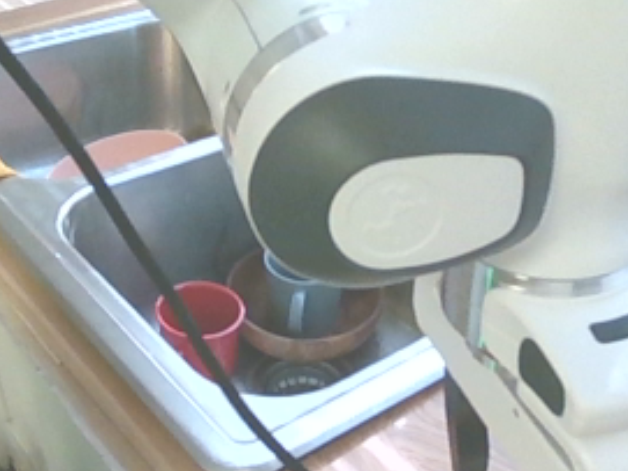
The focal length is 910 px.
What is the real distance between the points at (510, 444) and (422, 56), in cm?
21.5
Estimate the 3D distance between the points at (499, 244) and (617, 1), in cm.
9.0
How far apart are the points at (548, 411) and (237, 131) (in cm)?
17.1
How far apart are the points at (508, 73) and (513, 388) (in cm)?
17.5
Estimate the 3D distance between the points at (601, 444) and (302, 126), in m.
0.175
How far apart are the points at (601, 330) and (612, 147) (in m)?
0.076
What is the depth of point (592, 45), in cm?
31.0
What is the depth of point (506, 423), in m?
0.442
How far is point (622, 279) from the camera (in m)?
0.371
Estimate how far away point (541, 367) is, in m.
0.363
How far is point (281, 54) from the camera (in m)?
0.330
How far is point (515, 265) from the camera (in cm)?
36.8
